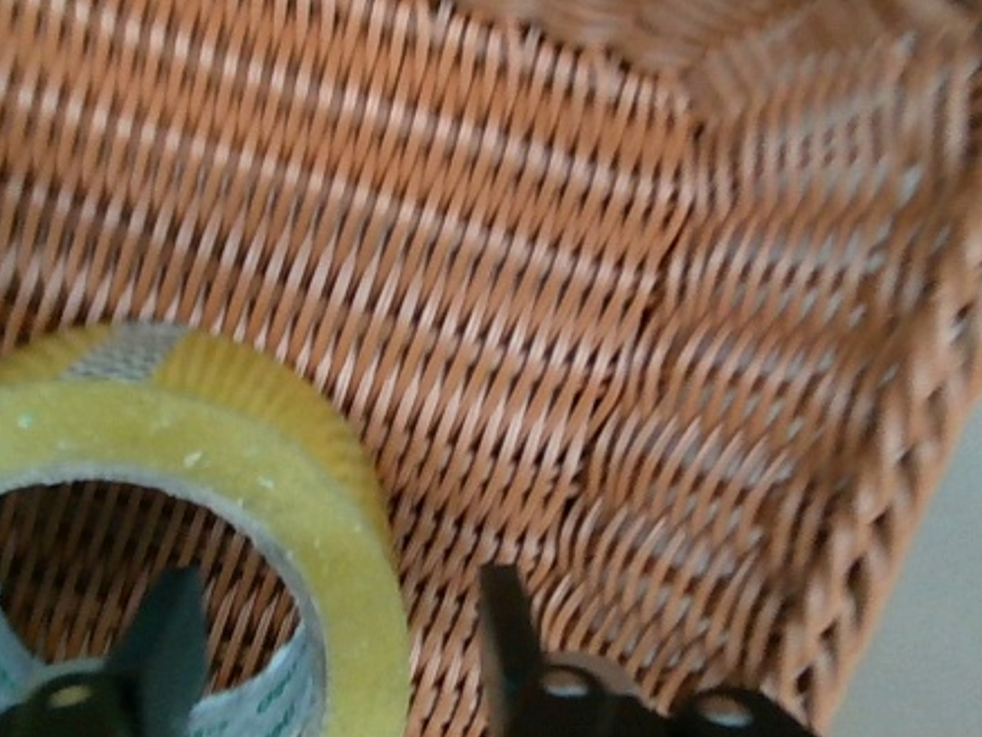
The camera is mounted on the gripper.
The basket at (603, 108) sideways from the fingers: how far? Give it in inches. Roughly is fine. 2 to the right
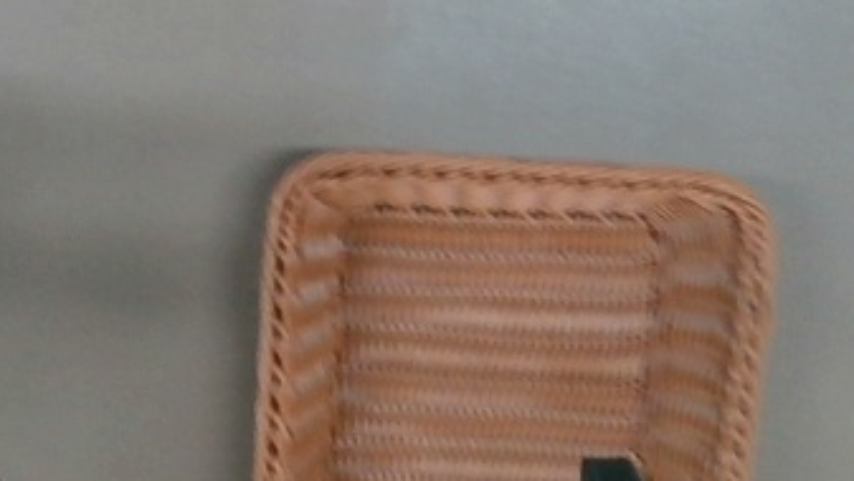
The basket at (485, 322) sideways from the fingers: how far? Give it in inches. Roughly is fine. 3 to the right
